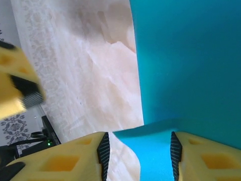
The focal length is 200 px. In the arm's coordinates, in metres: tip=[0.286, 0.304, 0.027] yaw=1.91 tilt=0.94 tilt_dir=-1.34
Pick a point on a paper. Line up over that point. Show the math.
Paper: pixel (215, 34)
Going straight down, the gripper lands at: (157, 132)
Offset right in the picture ≈ 0.021 m
Offset up in the picture ≈ 0.052 m
Picture right, in the arm's axes = (cos(yaw), sin(yaw)) = (cos(1.91), sin(1.91)) = (-0.333, 0.943)
Picture up, in the arm's axes = (-sin(yaw), cos(yaw)) = (-0.943, -0.333)
Move = offset right × picture right + offset up × picture up = 0.021 × (-0.333, 0.943) + 0.052 × (-0.943, -0.333) = (-0.056, 0.002) m
Target = tip + move = (0.286, 0.304) + (-0.056, 0.002) = (0.230, 0.306) m
Length of the move = √((-0.056)² + 0.002²) = 0.056 m
Lined up before moving (within 0.02 m)? 0.056 ≥ 0.02, so no
